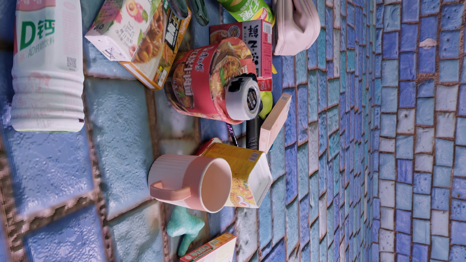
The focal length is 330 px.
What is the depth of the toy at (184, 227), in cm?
58.2
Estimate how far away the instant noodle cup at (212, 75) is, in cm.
55.7
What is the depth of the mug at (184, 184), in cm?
51.0
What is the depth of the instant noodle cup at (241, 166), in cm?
61.3
